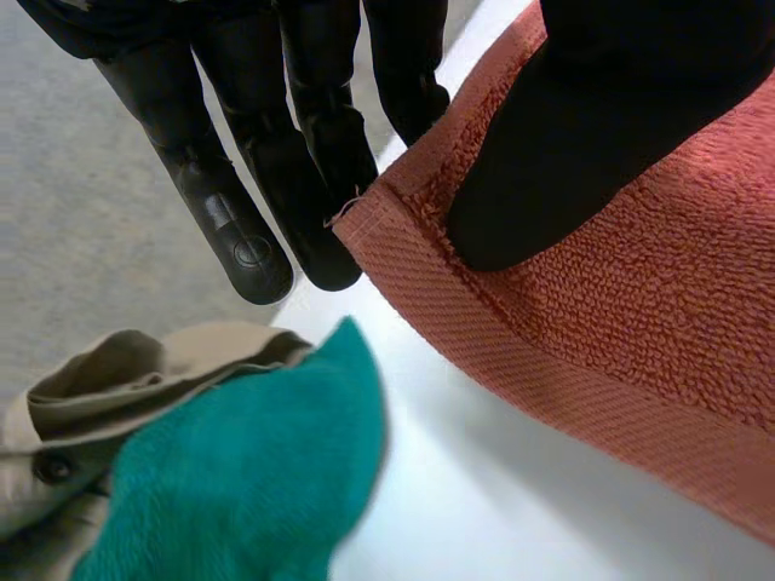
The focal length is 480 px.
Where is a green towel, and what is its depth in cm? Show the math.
Location: (246, 484)
Edge pixels: (122, 449), (380, 449)
Apparent size = 380 - 122 = 258 px
True size: about 12.5 cm
Depth = focal length * true size / apparent size = 480 * 12.5 / 258 = 23.3 cm
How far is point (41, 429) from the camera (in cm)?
21.7
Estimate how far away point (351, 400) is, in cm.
27.2
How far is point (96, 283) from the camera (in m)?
0.528
